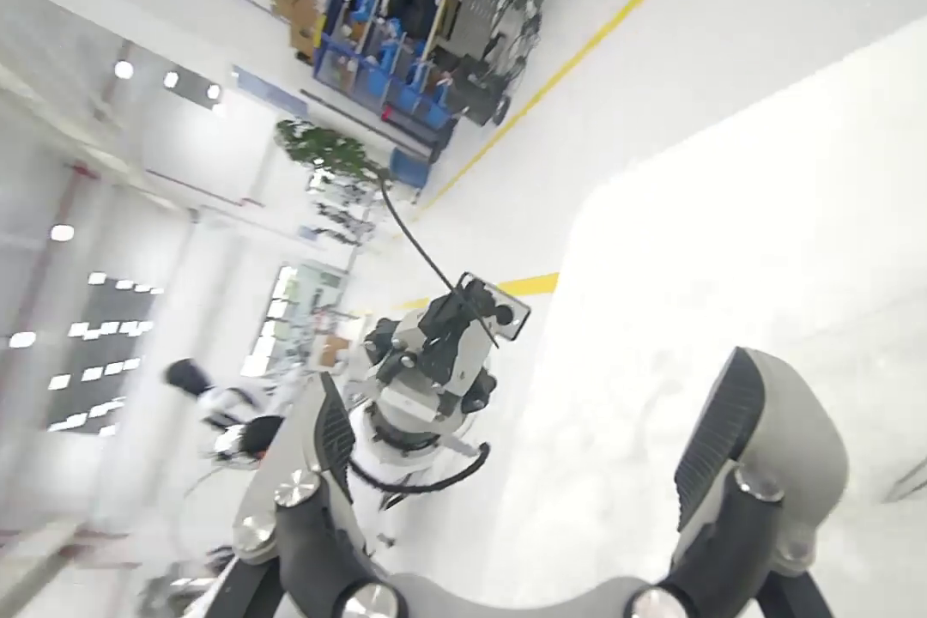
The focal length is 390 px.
Q: Tell me the width of the leafy plant at [329, 152] in the real world. (Unit: metres) A rough figure will do.
A: About 0.6 m
